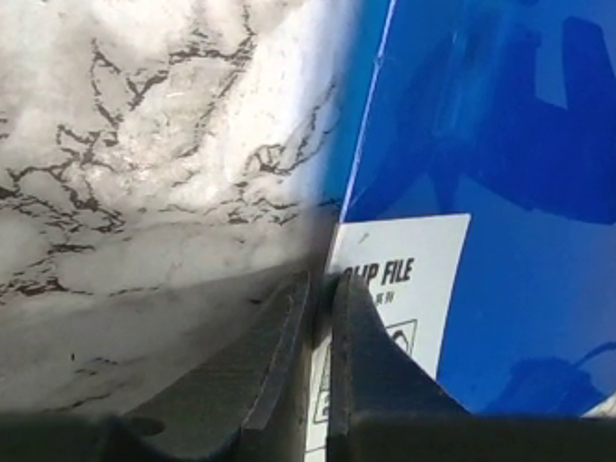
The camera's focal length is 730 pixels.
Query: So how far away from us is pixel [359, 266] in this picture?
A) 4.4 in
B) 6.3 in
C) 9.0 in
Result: B)
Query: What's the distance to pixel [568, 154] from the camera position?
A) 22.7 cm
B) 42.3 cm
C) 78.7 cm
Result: A)
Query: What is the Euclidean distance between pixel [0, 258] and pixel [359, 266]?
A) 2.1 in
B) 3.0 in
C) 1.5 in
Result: B)
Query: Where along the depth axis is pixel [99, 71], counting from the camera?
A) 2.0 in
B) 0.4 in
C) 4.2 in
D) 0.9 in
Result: C)
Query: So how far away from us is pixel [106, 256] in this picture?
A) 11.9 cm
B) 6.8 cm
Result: A)
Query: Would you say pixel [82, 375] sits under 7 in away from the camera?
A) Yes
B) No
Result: A)
